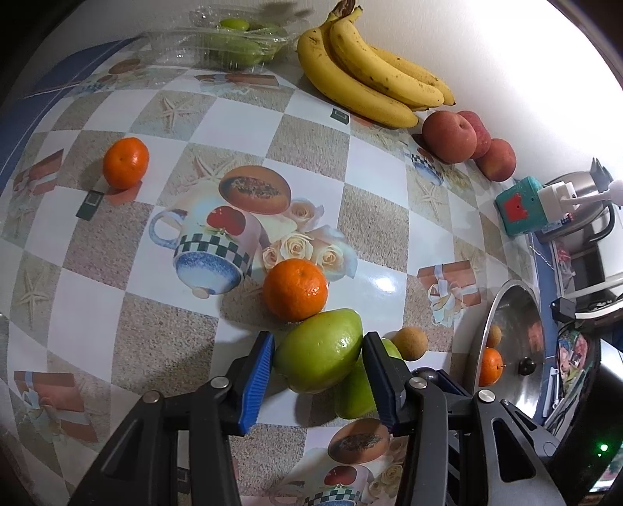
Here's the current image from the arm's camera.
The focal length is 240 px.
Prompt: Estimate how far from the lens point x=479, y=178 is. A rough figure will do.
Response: 30 cm

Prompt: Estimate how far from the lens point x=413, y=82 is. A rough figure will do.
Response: 18 cm

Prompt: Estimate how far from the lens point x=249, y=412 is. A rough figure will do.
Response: 7 cm

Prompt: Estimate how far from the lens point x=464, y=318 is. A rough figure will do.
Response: 20 cm

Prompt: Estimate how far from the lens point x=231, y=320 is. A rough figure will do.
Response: 14 cm

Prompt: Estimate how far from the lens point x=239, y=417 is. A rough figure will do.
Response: 6 cm

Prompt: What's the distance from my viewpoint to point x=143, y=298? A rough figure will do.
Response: 12 cm

